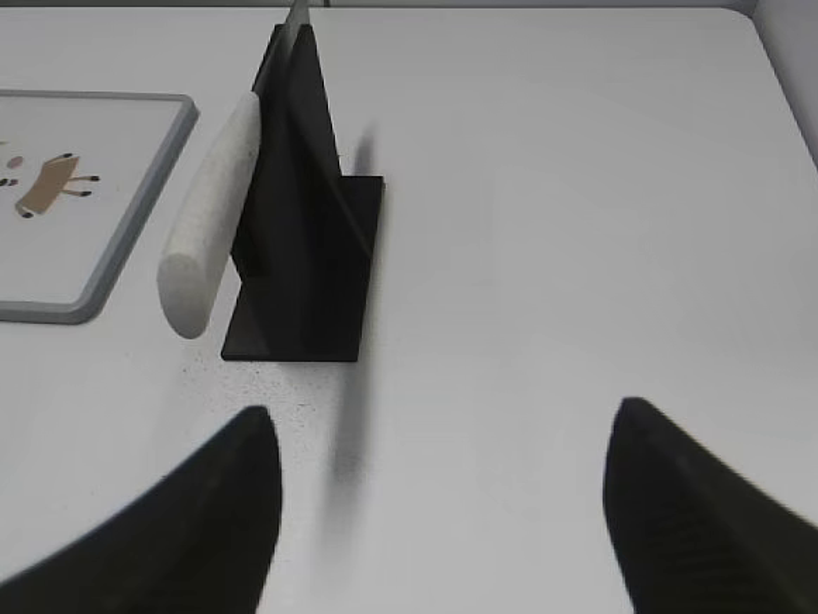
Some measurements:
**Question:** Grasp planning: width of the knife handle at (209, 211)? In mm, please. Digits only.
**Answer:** 23

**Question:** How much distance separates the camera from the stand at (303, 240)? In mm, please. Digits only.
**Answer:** 383

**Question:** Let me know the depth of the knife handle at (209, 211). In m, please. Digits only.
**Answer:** 0.268

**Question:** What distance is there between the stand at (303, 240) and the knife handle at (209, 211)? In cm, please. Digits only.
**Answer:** 11.6

